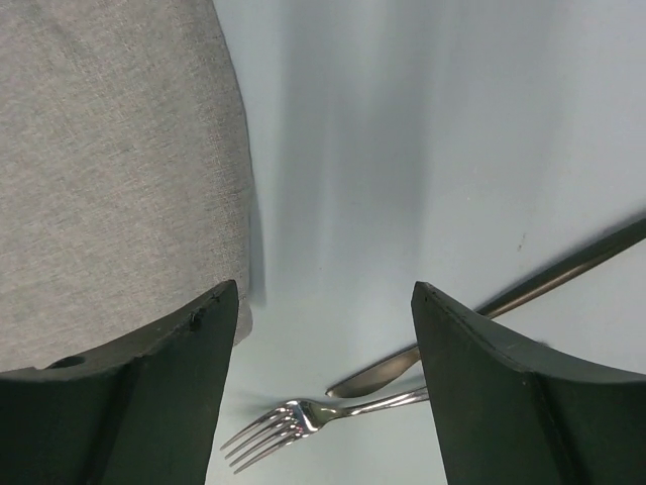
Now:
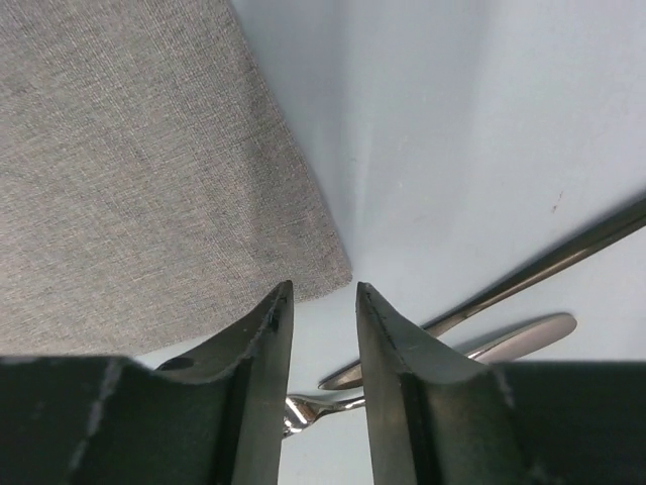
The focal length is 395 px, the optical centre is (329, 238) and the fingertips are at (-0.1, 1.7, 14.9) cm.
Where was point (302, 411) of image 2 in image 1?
[308, 416]
